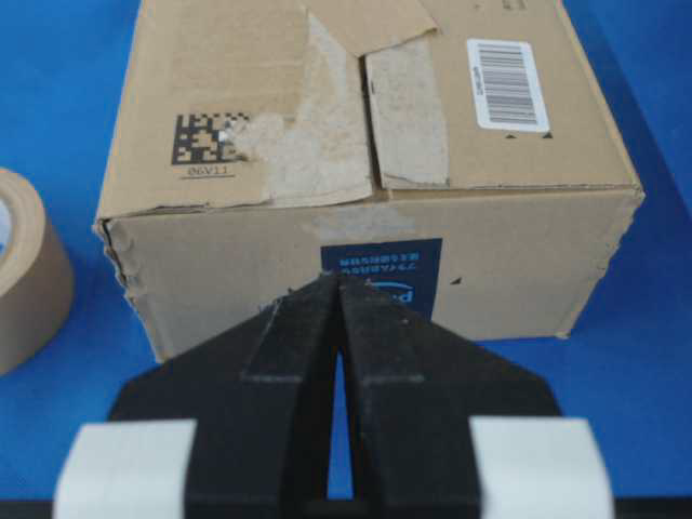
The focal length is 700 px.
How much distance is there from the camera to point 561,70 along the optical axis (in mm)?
310

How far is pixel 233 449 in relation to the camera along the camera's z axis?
2.71 inches

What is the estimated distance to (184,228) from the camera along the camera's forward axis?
263 mm

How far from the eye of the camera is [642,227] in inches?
15.34

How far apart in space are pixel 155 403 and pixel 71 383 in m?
0.279

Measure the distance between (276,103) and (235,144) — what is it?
2.9 cm

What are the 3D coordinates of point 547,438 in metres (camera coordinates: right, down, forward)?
(0.021, 0.017, 0.071)

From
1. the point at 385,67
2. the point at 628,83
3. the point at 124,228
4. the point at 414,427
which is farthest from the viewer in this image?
the point at 628,83

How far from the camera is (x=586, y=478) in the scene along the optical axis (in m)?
0.066

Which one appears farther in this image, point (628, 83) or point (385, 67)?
point (628, 83)

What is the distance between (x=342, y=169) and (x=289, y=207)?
27 mm

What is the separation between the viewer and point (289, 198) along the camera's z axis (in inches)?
10.24

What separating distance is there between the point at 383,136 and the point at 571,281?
0.349ft

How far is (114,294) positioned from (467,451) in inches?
12.61

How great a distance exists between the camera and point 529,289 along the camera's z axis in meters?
0.310

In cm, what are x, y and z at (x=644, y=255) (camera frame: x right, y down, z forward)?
(16.3, -0.7, 37.8)

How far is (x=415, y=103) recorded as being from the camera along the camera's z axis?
0.292m

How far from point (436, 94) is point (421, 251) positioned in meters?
0.068

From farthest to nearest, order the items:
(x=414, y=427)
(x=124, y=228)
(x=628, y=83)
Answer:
1. (x=628, y=83)
2. (x=124, y=228)
3. (x=414, y=427)

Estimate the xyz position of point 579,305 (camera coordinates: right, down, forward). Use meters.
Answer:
(0.109, 0.017, 0.323)

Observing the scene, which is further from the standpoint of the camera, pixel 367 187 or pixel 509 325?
pixel 509 325

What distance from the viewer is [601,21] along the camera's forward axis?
0.513m
